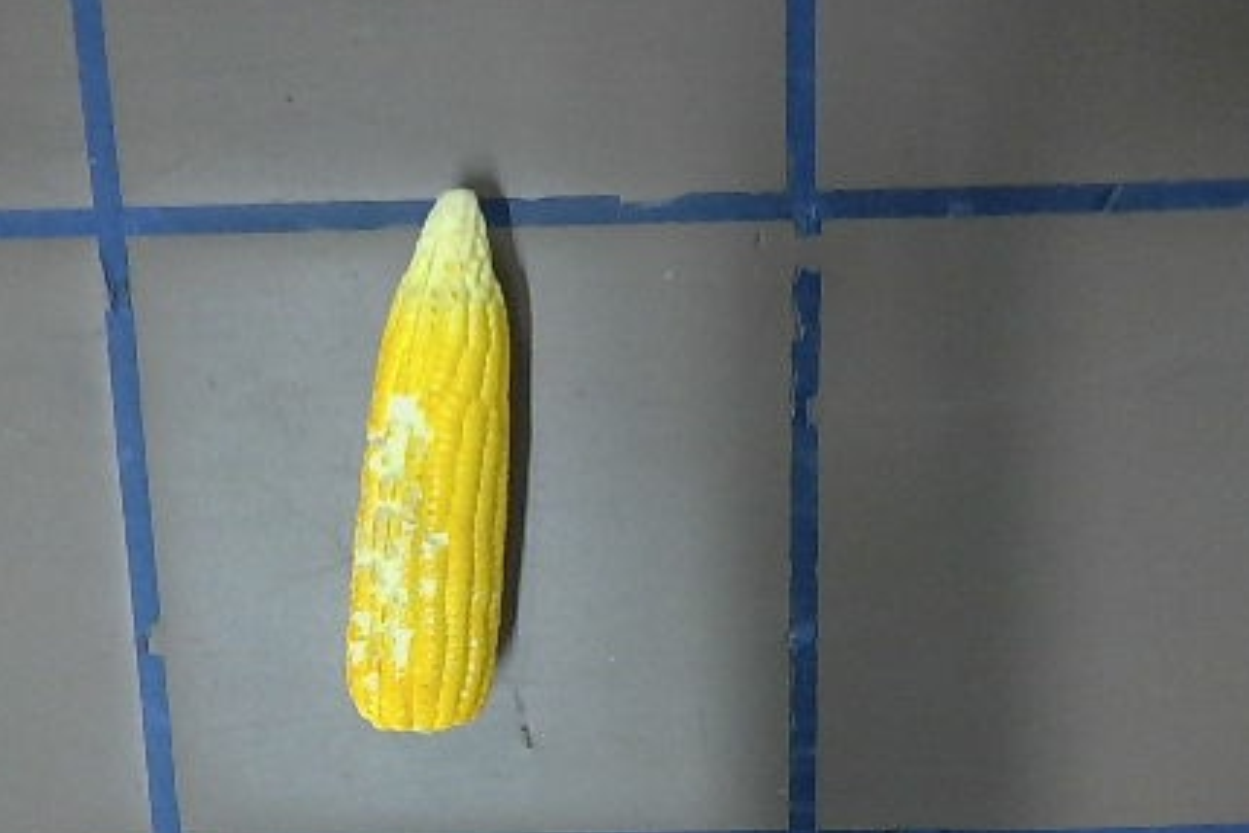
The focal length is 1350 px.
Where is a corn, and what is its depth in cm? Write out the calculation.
Location: (432, 482)
Endpoints: (417, 728), (452, 194)
Size in pixels = sqrt((452 - 417)^2 + (728 - 194)^2) = 535 px
Real size: about 16.2 cm
Depth = focal length * real size / size in pixels = 1350 * 16.2 / 535 = 40.9 cm
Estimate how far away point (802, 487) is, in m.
0.419
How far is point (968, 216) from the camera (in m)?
0.399
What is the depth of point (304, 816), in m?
0.448
